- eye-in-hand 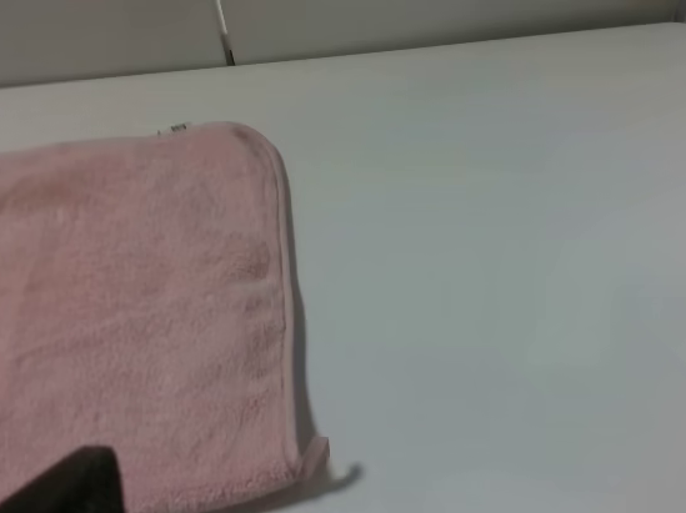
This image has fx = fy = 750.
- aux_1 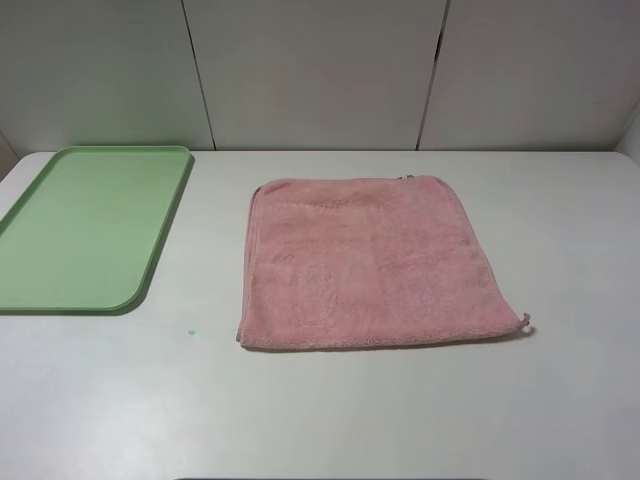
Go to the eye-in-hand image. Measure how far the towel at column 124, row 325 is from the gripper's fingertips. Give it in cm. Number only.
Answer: 37
